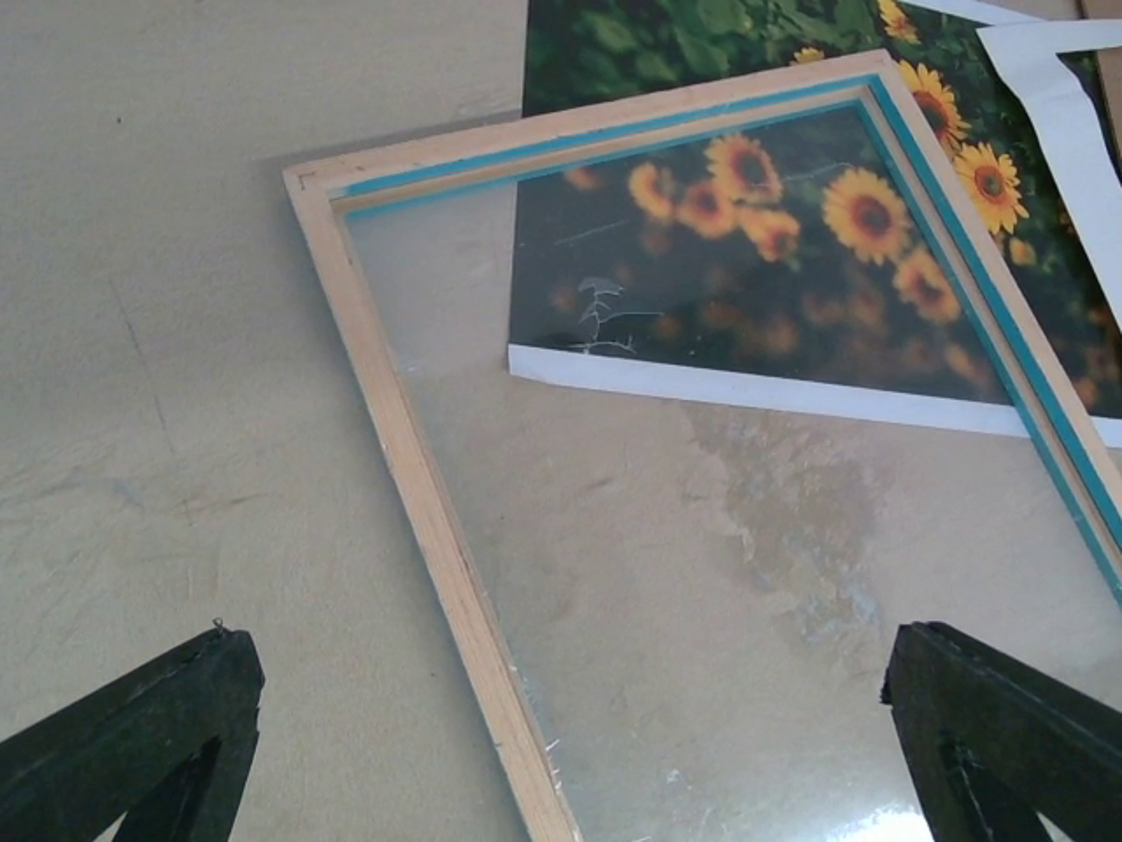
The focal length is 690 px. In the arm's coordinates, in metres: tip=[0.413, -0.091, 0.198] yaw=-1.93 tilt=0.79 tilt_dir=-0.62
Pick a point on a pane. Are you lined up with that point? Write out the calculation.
Pane: pixel (703, 570)
Where the gripper would land if lowered straight down: (465, 653)
Gap right in the picture ≈ 0.104 m
Gap up in the picture ≈ 0.033 m
Picture right, in the arm's axes = (cos(yaw), sin(yaw)) = (cos(-1.93), sin(-1.93)) = (-0.352, -0.936)
Picture up, in the arm's axes = (-sin(yaw), cos(yaw)) = (0.936, -0.352)
Move = gap right × picture right + gap up × picture up = 0.104 × (-0.352, -0.936) + 0.033 × (0.936, -0.352) = (-0.006, -0.109) m
Goal = tip + move = (0.413, -0.091) + (-0.006, -0.109) = (0.407, -0.200) m
Distance to move = √((-0.006)² + (-0.109)²) = 0.109 m
Lined up (within 0.02 m)? 0.109 ≥ 0.02, so no
